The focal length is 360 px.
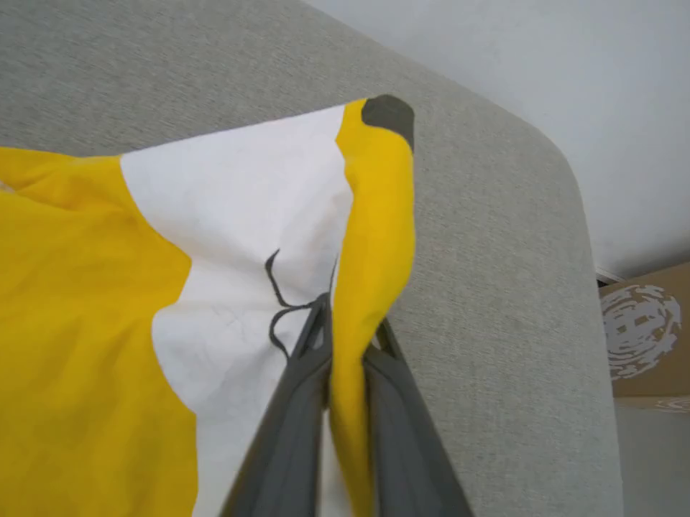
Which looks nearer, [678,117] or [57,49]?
[57,49]

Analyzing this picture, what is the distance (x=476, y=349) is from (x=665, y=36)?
1.348 ft

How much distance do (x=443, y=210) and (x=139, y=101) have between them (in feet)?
0.652

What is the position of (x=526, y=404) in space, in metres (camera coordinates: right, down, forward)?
(0.117, 0.095, 0.227)

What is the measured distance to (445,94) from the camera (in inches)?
12.48

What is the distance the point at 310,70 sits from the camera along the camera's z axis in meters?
0.253

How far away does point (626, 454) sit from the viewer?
67.8cm

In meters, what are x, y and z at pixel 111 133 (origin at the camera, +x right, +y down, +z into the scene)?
(-0.118, -0.063, 0.176)

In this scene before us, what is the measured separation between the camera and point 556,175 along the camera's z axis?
349 mm

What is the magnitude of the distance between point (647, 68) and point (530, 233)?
291mm

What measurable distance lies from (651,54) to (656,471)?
806mm

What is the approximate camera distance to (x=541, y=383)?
0.238 metres

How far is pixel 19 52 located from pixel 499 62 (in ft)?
1.466

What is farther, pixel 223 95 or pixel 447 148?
pixel 447 148

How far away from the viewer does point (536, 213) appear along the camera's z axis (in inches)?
11.96

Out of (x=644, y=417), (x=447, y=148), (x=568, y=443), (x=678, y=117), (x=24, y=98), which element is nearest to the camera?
(x=24, y=98)

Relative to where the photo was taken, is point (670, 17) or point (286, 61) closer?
point (286, 61)

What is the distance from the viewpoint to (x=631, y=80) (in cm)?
40.0

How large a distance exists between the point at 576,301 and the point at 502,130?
6.69 inches

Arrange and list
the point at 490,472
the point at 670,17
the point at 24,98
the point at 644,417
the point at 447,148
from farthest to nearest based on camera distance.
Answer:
1. the point at 644,417
2. the point at 670,17
3. the point at 447,148
4. the point at 490,472
5. the point at 24,98

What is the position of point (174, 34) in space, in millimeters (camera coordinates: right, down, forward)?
(-106, -139, 216)

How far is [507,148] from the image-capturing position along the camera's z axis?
325mm

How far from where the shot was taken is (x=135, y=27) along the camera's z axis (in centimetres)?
20.6
